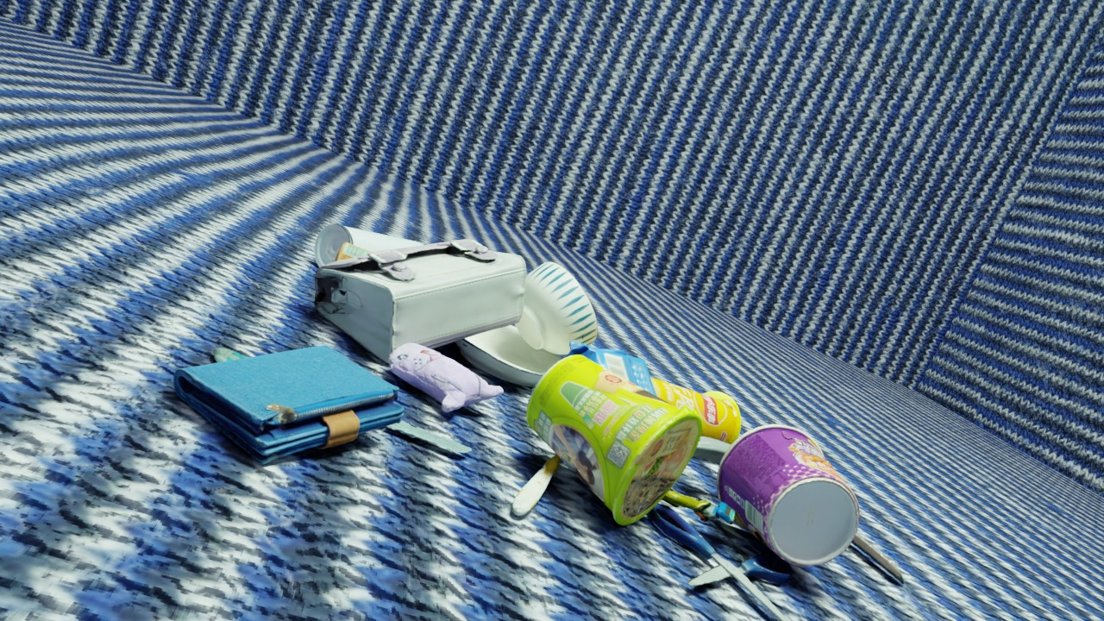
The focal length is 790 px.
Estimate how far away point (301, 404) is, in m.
0.556
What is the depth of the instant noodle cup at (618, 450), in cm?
67.7
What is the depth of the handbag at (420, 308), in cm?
88.4
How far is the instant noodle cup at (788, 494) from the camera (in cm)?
71.4
